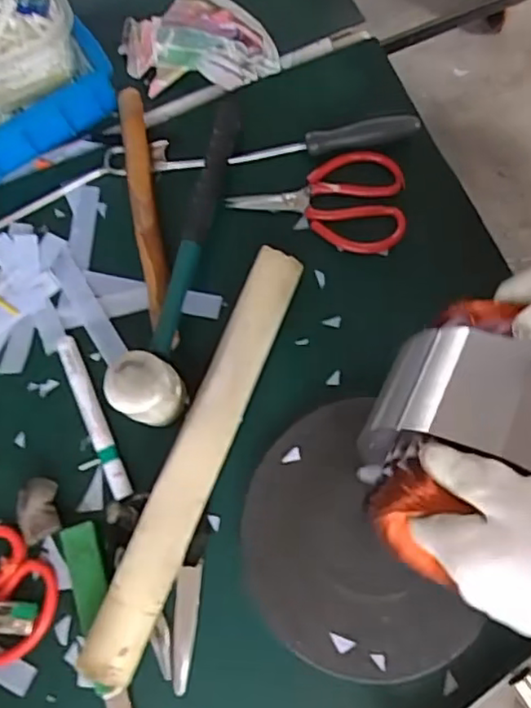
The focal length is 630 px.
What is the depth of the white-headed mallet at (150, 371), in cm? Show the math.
Edges: (224, 100), (161, 427)
Actual span parallel to the image plane ≈ 28.1 cm
Span in pixels = sqrt((224 - 161)^2 + (427 - 100)^2) = 333 px
Distance = focal length * actual span / span in pixels = 630 * 28.1 / 333 = 53.2 cm
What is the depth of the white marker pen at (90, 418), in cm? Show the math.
Edges: (63, 335), (124, 498)
Actual span parallel to the image plane ≈ 14.4 cm
Span in pixels = sqrt((124 - 63)^2 + (498 - 335)^2) = 174 px
Distance = focal length * actual span / span in pixels = 630 * 14.4 / 174 = 52.1 cm
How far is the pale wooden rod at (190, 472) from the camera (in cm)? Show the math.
Edges: (289, 255), (94, 689)
Actual span parallel to the image plane ≈ 37.3 cm
Span in pixels = sqrt((289 - 94)^2 + (689 - 255)^2) = 476 px
Distance = focal length * actual span / span in pixels = 630 * 37.3 / 476 = 49.4 cm
